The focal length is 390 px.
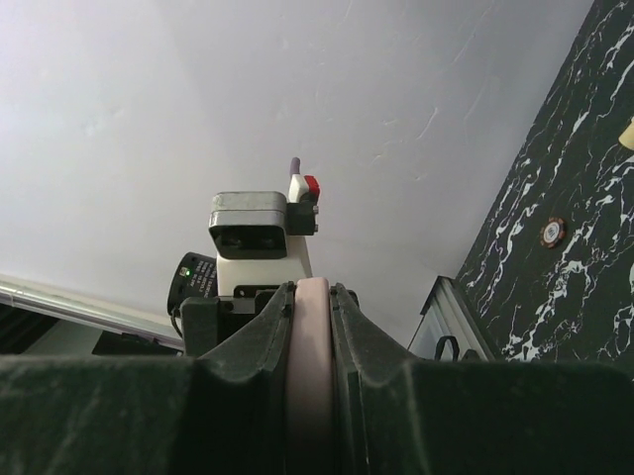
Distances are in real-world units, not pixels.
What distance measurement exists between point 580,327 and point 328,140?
465mm

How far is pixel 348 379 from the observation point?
0.066 meters

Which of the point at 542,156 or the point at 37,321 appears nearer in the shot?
the point at 542,156

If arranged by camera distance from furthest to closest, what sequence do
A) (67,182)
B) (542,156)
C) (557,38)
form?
(67,182) > (557,38) > (542,156)

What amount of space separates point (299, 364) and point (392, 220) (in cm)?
65.7

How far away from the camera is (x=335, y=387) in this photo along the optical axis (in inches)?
3.56

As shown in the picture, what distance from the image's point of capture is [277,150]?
696mm

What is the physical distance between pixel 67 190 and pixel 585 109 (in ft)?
2.877

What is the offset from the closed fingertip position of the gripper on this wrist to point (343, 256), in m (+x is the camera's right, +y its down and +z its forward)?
(0.052, 0.011, 0.622)

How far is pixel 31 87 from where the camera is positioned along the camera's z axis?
683 millimetres

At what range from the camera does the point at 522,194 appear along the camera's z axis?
57.3cm

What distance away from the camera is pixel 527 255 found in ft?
1.708

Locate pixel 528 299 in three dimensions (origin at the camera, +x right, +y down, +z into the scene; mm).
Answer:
(270, 74, 493)

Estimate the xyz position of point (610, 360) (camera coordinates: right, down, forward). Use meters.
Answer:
(0.270, 0.110, 0.354)

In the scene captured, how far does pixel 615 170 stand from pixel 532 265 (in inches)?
5.82

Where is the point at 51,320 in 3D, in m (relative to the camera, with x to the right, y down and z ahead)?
(-2.270, 0.670, 3.270)

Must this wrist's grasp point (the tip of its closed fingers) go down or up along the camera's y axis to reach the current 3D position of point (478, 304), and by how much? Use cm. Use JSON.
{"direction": "down", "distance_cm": 7.9}

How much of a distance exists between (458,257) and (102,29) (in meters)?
0.737

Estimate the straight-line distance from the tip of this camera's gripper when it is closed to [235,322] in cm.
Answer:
10.4

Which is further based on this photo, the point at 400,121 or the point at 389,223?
the point at 389,223

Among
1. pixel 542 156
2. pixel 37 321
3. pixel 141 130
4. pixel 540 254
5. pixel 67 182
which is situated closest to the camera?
pixel 540 254

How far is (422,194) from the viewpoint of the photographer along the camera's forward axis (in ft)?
2.325

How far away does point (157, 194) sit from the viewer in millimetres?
746

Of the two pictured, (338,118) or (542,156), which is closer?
(542,156)

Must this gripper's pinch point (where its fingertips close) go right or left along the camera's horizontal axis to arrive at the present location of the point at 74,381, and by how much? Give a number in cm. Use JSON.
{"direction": "left", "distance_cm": 1.9}

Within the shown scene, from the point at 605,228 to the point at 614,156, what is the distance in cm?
8.2

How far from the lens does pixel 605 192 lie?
41.6cm
